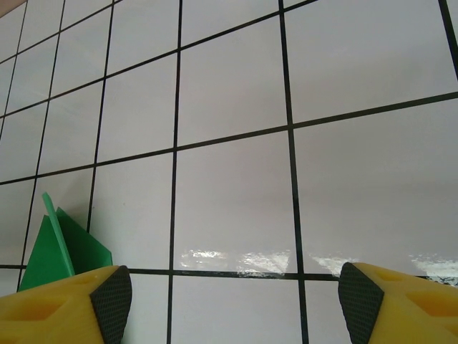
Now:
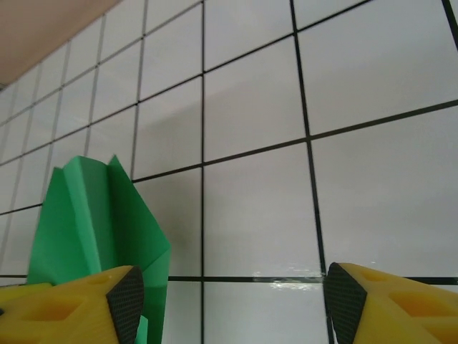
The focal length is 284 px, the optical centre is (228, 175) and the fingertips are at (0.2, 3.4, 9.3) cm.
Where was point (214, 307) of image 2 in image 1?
[183, 303]
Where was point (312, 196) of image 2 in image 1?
[291, 187]
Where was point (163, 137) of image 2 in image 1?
[132, 117]
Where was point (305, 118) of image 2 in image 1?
[288, 106]
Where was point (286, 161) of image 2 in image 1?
[265, 149]
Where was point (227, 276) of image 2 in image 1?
[198, 271]
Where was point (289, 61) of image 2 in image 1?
[273, 44]
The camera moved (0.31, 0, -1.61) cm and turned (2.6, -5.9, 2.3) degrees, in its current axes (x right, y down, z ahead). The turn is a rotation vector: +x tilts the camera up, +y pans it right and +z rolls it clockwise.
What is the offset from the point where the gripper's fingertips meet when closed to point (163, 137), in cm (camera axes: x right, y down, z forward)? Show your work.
Match in image 1: (132, 117)
Lens distortion: small
Corrected for the turn = (132, 117) rotated by (-2.6, 5.9, -2.3) degrees = (162, 135)
Disparity in y = 135 - 137 = -2 px, too small to triangulate
Depth ≈ 30.2 cm
Right of the camera = (x - centre x) · depth / focal length = (163 - 228) · 30.2 / 284 = -6.9 cm
Down from the camera = (y - centre y) · depth / focal length = (137 - 175) · 30.2 / 284 = -4.0 cm
From the fingertips = (right, down, depth) - fingertips = (-6.9, -4.0, 30.2) - (0.2, 3.4, 9.3) = (-7.1, -7.4, 20.9) cm
Between the fingers? no
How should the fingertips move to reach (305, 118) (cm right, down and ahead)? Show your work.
Match in image 1: (288, 106)
Lens distortion: small
Corrected for the turn = (288, 106) rotated by (-2.6, 5.9, -2.3) degrees = (316, 115)
Disparity in x = 316 - 305 = 11 px
Pixels from centre = 316 - 228 = 88 px
Depth = (focal length · move right - pixels from centre · move ahead) / disparity = (284 · 0.31 - 88 · (-1.61)) / 11 = (88.04 - (-141.68)) / 11 = 229.72 / 11 = 20.9 cm
Right of the camera = (x - centre x) · depth / focal length = (305 - 228) · 20.9 / 284 = 5.7 cm
Down from the camera = (y - centre y) · depth / focal length = (118 - 175) · 20.9 / 284 = -4.2 cm
From the fingertips = (right, down, depth) - fingertips = (5.7, -4.2, 20.9) - (0.2, 3.4, 9.3) = (5.5, -7.6, 11.6) cm
Between the fingers? no
